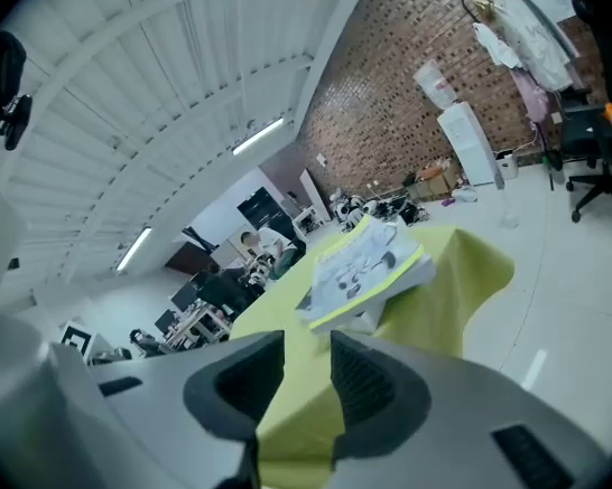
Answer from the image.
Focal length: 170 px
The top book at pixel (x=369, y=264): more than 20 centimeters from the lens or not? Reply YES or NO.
YES

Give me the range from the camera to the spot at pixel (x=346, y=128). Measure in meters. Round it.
2.77 meters

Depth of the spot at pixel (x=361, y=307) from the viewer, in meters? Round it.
0.21 meters

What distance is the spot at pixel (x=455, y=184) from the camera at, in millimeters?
1493 millimeters

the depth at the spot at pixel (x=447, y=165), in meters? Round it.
1.52 meters

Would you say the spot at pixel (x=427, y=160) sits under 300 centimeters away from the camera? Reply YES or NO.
YES

